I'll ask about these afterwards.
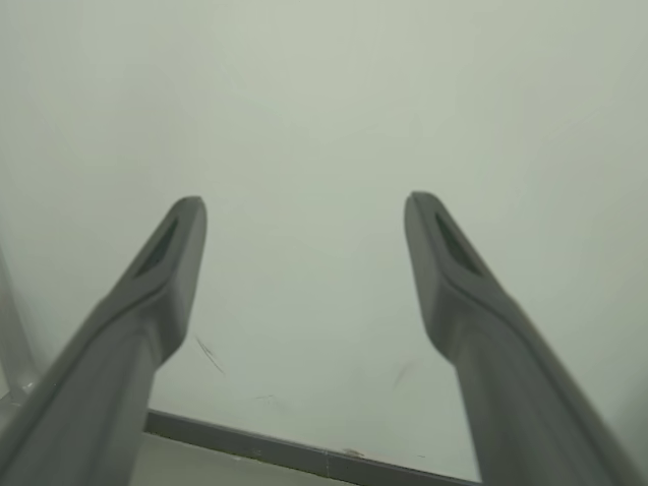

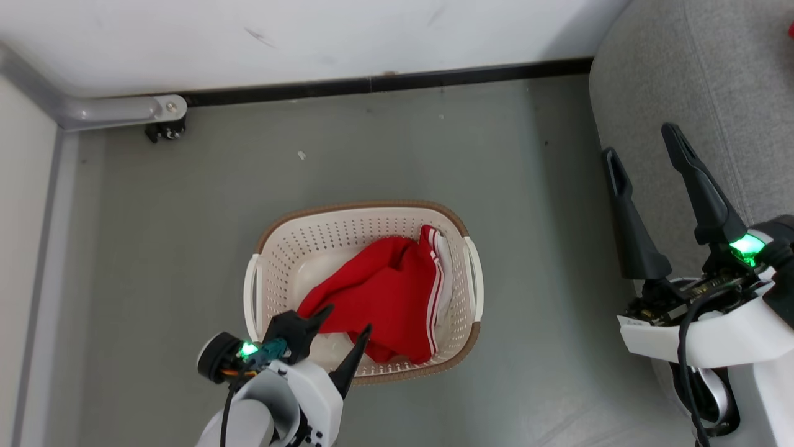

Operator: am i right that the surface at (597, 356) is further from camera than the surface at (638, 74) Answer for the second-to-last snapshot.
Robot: yes
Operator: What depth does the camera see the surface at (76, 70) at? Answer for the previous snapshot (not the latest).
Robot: The depth is 55.7 centimetres.
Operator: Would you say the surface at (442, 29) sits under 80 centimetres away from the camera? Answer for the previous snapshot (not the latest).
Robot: yes
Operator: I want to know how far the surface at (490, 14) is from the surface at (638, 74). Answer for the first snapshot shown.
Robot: It comes to 12.2 centimetres.
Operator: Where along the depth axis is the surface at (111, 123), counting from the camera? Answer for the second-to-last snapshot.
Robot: I'd say 57.5 centimetres.
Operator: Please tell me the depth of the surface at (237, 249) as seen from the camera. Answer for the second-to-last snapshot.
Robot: Estimated at 60.1 centimetres.
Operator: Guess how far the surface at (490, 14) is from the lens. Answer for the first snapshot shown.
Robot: I'd say 41.0 centimetres.
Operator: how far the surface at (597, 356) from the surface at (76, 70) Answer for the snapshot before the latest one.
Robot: Roughly 63.9 centimetres in a straight line.
